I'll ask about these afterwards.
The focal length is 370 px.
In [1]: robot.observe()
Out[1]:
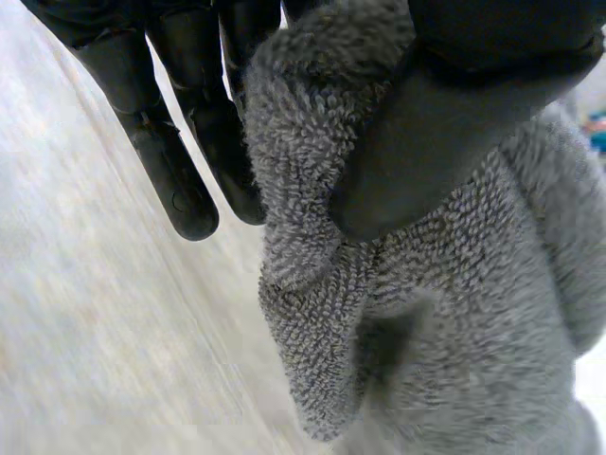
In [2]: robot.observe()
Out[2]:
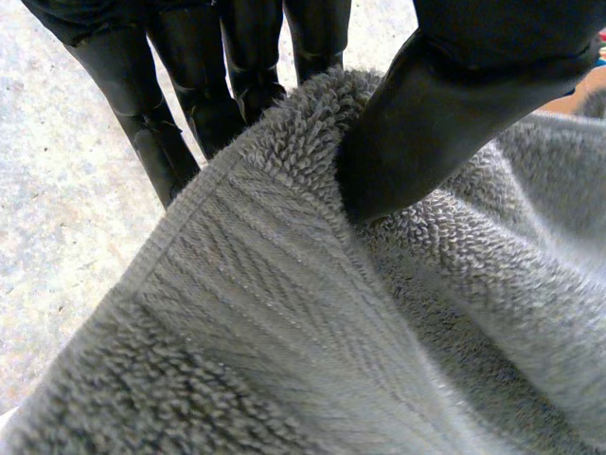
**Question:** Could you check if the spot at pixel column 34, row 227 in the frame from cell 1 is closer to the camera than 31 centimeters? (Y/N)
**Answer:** N.

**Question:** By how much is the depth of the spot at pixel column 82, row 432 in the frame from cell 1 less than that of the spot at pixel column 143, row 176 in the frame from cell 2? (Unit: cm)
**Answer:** 11.1 centimeters.

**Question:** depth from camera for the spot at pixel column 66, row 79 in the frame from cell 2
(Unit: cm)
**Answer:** About 53.3 centimeters.

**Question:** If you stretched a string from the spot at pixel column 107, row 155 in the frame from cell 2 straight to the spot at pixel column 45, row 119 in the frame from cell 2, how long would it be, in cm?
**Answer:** About 8.9 centimeters.

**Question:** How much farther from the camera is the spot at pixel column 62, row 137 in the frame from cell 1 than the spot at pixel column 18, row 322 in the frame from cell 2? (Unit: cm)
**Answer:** 8.0 centimeters.

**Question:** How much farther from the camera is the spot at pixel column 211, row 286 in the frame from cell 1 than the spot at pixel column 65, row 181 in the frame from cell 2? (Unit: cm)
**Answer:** 8.8 centimeters.

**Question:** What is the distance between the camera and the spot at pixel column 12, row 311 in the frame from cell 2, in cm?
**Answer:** About 50.5 centimeters.

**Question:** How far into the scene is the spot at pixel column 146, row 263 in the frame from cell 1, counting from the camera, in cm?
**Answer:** About 59.0 centimeters.

